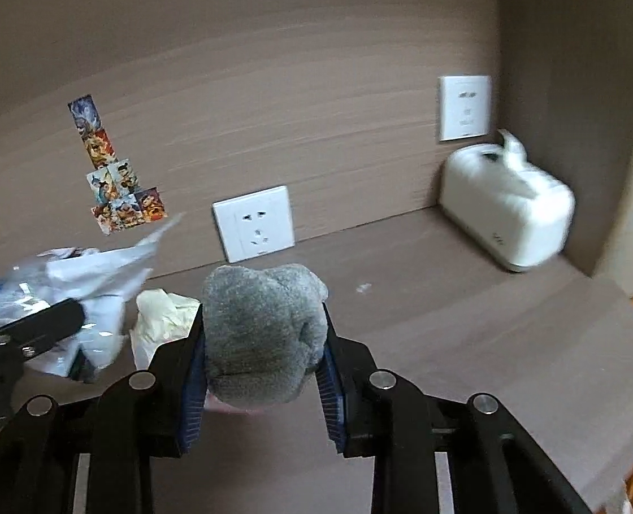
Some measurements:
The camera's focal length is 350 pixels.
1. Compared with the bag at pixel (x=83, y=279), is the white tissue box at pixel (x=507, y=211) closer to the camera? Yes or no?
no
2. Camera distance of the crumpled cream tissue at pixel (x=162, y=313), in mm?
310mm from the camera.
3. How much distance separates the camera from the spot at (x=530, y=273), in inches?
Around 14.3in.
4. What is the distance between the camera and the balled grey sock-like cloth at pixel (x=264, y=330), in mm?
Estimated at 103mm.
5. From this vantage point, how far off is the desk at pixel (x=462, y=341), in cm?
30.9cm from the camera.
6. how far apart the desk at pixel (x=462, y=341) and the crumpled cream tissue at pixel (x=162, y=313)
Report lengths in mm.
The distance is about 290mm.
